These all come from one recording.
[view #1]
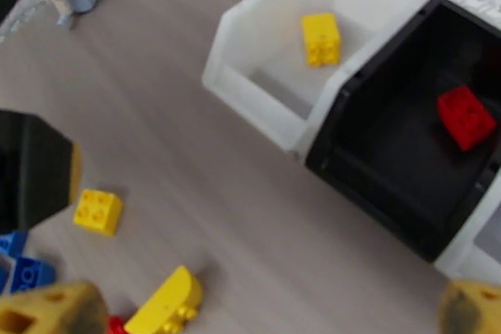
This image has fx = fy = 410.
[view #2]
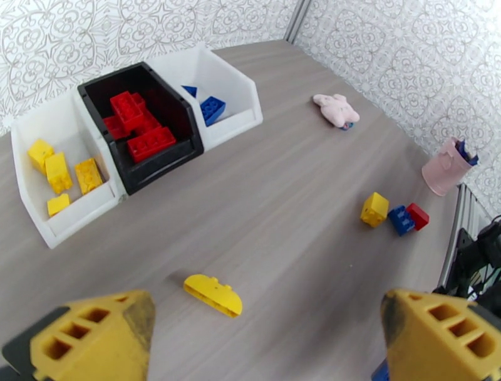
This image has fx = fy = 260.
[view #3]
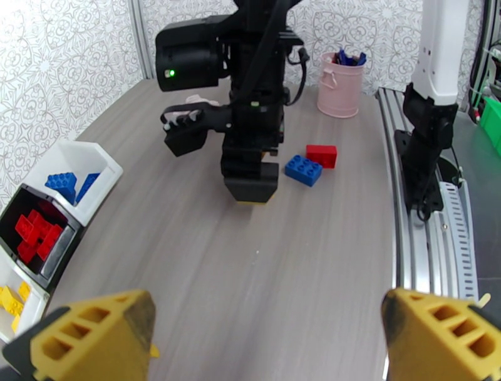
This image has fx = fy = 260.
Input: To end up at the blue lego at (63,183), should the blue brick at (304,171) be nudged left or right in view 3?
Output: left
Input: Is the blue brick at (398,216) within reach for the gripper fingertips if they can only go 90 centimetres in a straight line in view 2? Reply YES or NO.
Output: YES
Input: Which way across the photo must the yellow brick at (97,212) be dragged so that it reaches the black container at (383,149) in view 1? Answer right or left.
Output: right
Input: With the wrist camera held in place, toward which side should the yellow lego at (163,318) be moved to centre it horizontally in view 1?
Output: right
